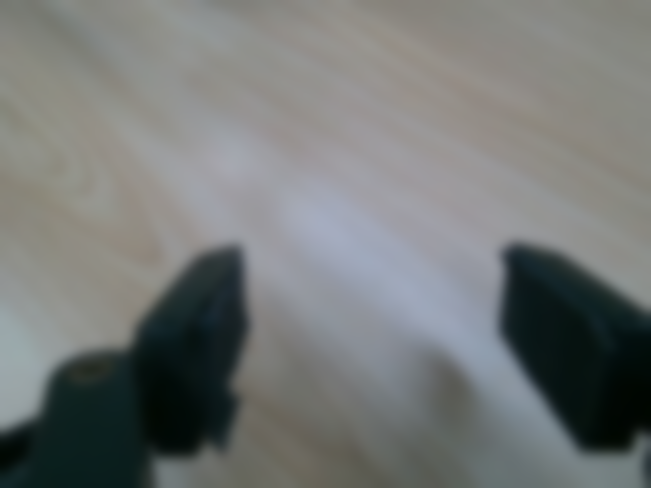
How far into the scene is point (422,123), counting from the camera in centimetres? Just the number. 16.5
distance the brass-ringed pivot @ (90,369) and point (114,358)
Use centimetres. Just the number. 0.4
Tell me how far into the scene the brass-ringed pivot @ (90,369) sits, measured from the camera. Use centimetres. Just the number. 6.4
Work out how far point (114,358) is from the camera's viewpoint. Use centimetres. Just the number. 6.5
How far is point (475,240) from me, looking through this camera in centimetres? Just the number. 13.9
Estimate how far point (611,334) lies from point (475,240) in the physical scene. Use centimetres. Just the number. 7.7
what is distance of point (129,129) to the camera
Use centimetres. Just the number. 16.0
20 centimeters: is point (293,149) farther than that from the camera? no
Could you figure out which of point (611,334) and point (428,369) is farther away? point (428,369)
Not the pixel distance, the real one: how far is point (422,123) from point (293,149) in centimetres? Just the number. 4.9
